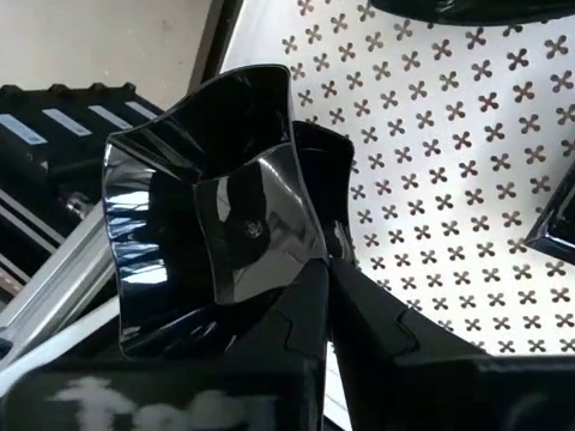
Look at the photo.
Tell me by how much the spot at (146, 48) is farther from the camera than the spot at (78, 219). 1.00 metres
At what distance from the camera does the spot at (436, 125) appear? 0.15 metres
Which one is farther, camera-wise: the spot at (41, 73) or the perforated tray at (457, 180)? the spot at (41, 73)
